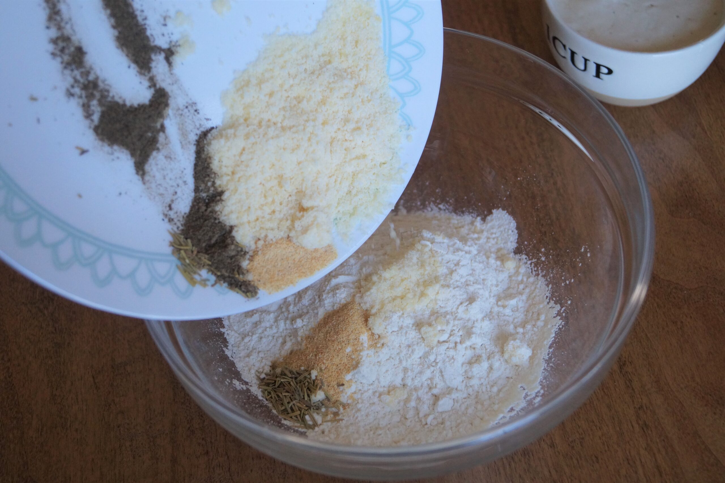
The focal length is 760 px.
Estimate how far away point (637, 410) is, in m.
0.325
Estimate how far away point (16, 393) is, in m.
0.344
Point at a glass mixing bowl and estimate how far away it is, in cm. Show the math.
Pixel: (557, 225)
Endpoints: (277, 457), (615, 123)
Apparent size = √((615 - 277)² + (457 - 123)²) = 475 px
Physical size ≈ 23.0 cm
Distance from the camera = focal length · physical size / apparent size = 760 · 23.0 / 475 = 36.8 cm
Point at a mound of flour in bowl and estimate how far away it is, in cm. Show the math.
Pixel: (420, 329)
Endpoints: (238, 364), (557, 306)
Apparent size = √((557 - 238)² + (364 - 306)²) = 324 px
Physical size ≈ 14.8 cm
Distance from the camera = focal length · physical size / apparent size = 760 · 14.8 / 324 = 34.7 cm
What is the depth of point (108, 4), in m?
0.269
